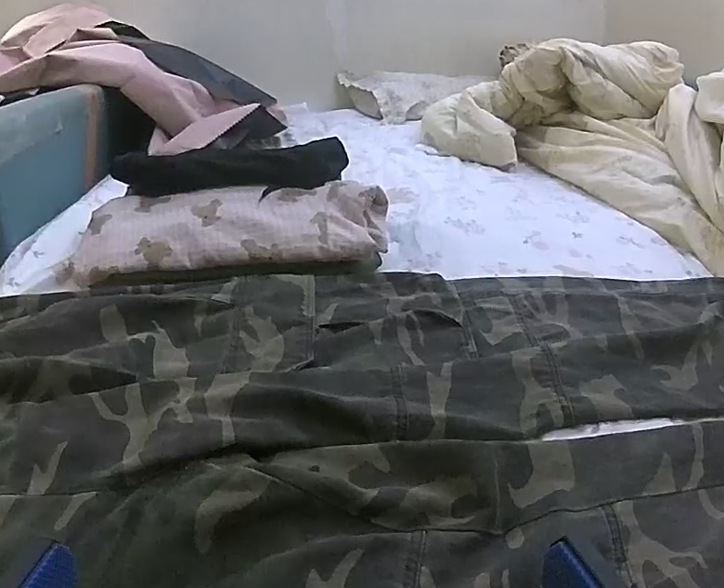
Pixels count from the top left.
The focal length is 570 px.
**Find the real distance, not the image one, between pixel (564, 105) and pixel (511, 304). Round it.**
~0.74 metres.

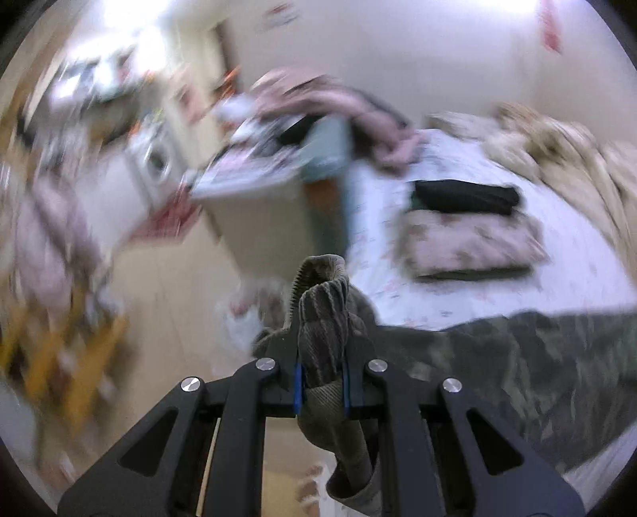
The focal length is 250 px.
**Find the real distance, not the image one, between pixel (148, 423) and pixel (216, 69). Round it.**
~3.83 metres.

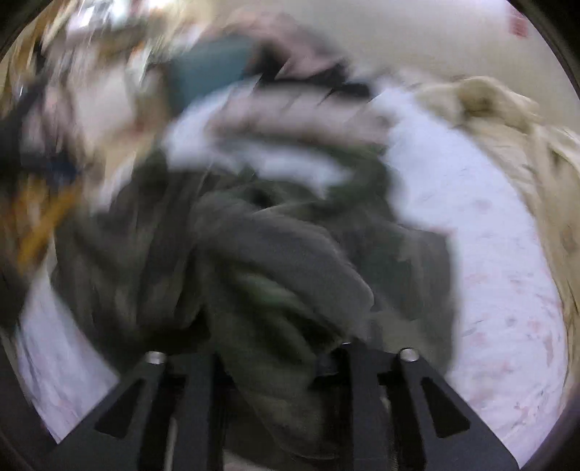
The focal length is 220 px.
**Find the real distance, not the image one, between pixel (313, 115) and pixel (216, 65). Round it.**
~0.35 metres.

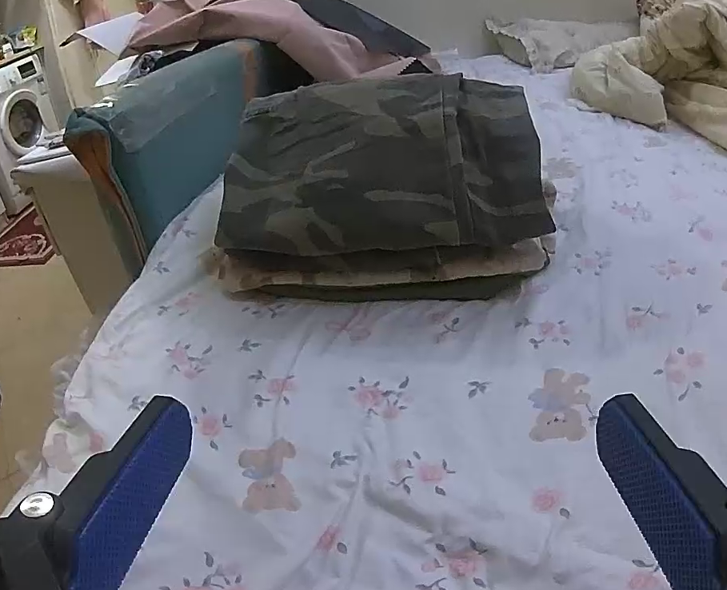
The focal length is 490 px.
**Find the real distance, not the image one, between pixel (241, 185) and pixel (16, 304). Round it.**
~1.60 metres.

